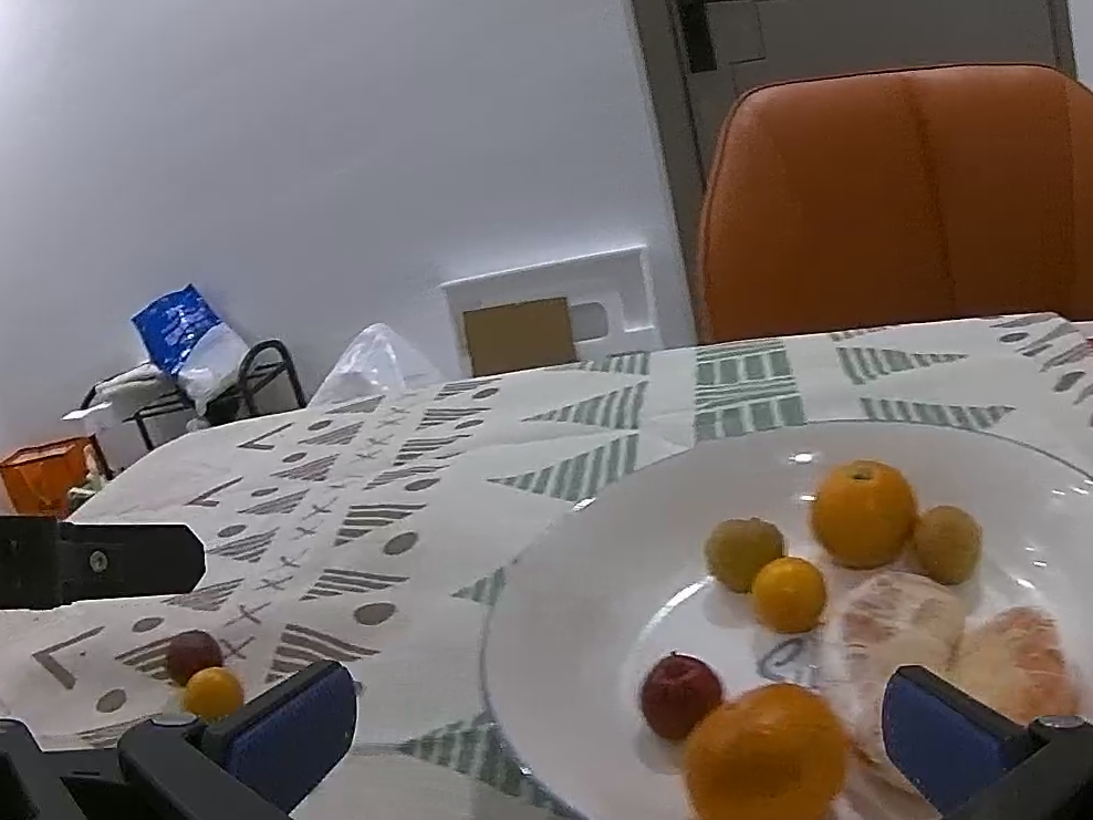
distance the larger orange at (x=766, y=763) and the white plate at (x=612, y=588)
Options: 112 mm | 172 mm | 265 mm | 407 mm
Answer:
112 mm
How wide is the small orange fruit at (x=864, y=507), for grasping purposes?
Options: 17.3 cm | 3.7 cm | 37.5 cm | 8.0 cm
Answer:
3.7 cm
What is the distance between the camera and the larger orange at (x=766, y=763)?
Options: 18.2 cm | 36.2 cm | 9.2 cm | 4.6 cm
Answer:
18.2 cm
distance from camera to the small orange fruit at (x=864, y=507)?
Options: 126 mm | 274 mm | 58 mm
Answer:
274 mm
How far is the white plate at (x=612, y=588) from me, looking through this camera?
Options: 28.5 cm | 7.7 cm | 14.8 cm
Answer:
28.5 cm
